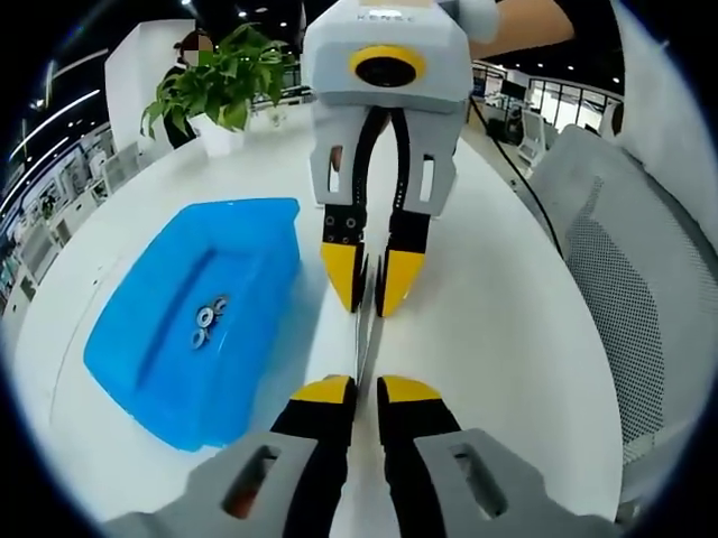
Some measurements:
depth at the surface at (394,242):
13 centimetres
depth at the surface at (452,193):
29 centimetres
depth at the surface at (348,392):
9 centimetres
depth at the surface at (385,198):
27 centimetres
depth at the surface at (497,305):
16 centimetres
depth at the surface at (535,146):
162 centimetres
